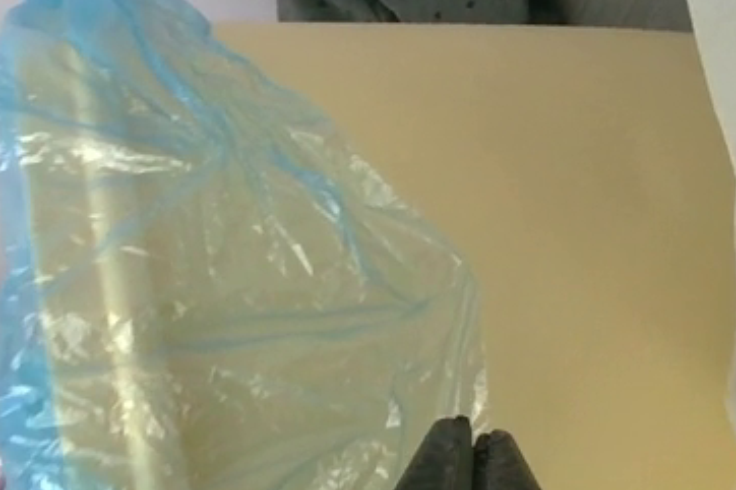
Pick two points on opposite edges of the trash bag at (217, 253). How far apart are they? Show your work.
True size ≈ 8.1 cm
Endpoints: (6, 254), (455, 252)
Apparent size = sqrt((455 - 6)^2 + (254 - 252)^2) = 449 px
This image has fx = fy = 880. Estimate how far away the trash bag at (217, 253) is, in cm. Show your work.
Depth = focal length * true size / apparent size = 880 * 8.1 / 449 = 15.9 cm
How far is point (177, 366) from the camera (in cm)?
15.5
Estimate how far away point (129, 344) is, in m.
0.15
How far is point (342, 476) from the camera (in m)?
0.16
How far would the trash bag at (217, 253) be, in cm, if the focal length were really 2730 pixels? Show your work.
Depth = focal length * true size / apparent size = 2730 * 8.1 / 449 = 49.2 cm
